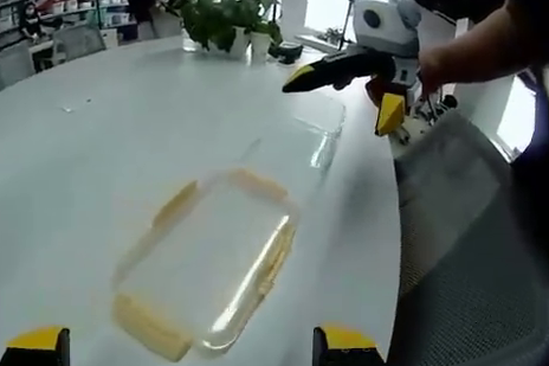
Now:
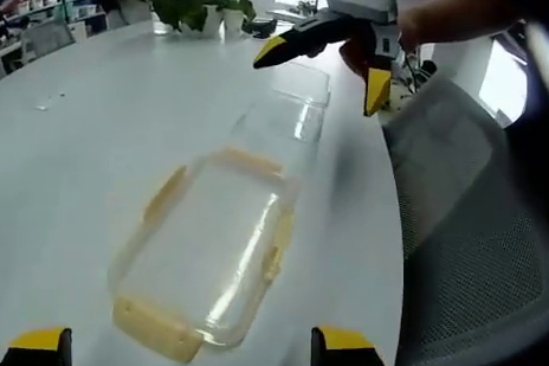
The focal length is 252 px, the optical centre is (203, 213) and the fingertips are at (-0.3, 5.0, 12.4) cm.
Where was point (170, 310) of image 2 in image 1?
[168, 314]
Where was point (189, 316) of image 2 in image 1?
[187, 321]
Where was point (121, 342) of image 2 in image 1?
[119, 338]
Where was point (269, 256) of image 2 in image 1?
[263, 273]
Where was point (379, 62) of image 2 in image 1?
[394, 88]
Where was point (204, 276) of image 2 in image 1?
[207, 284]
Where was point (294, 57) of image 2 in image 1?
[320, 86]
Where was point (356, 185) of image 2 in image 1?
[362, 216]
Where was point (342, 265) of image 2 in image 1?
[336, 289]
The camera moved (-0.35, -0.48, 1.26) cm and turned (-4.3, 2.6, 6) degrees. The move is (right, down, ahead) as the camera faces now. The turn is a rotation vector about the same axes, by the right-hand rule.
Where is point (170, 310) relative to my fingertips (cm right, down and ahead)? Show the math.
Same point in image 1: (168, 314)
Lens distortion: small
Corrected for the turn = (168, 314) rotated by (4.3, -2.6, -6) degrees = (167, 297)
Disparity in y = 297 - 310 = -13 px
Pixels from centre = 297 - 213 = 84 px
Depth = (focal length * move down - pixels from centre * move ahead) / disparity = (252 * (-0.48) - 84 * 1.26) / (-13) = (-120.96 - 105.84) / (-13) = -226.8 / (-13) = 17.4 cm
Right of the camera ≈ -2.4 cm
Down from the camera ≈ 7.2 cm
From the fingertips = (right, down, depth) - fingertips = (-2.4, 7.2, 17.4) - (-0.3, 5.0, 12.4) = (-2.1, 2.2, 5.0) cm
Between the fingers? no
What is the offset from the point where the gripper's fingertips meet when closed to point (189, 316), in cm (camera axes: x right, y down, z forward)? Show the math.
Same point in image 1: (187, 321)
Lens distortion: too large to triangulate
Depth ≈ 16.3 cm
Right of the camera ≈ -0.9 cm
Down from the camera ≈ 7.1 cm
From the fingertips = (right, down, depth) - fingertips = (-0.9, 7.1, 16.3) - (-0.3, 5.0, 12.4) = (-0.6, 2.1, 3.9) cm
Between the fingers? no
